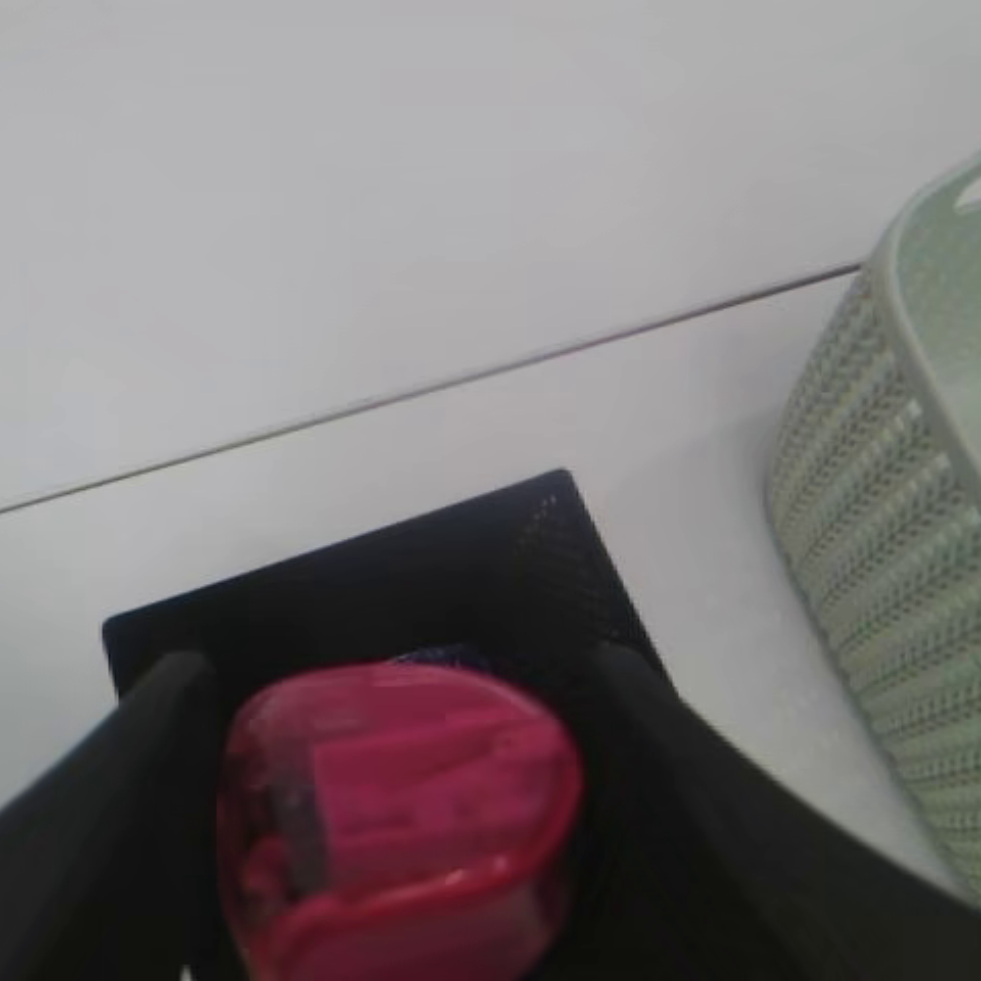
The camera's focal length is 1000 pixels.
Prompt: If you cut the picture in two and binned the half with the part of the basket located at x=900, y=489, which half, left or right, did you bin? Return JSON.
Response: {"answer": "right"}

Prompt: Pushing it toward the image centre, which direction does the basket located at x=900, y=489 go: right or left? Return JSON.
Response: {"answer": "left"}

